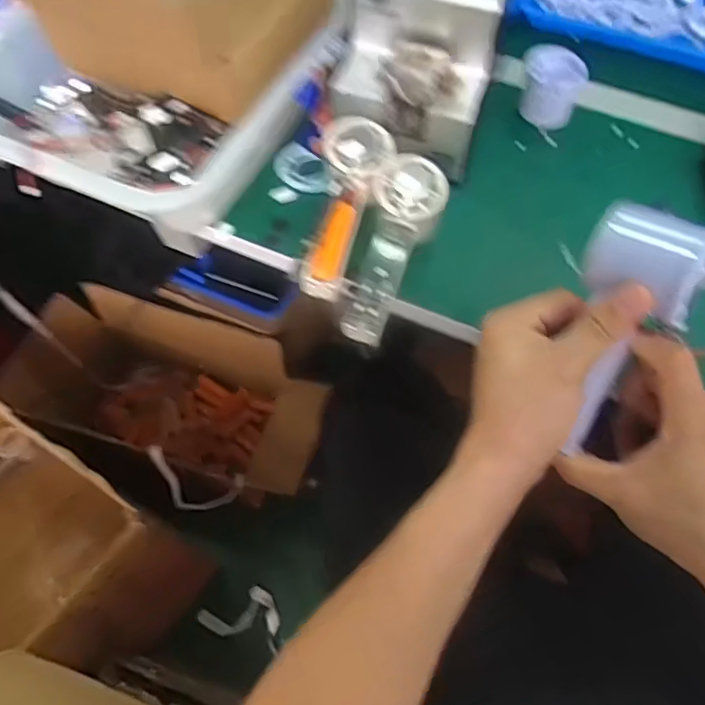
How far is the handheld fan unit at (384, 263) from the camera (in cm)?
46.4
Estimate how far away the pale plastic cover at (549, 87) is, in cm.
57.1
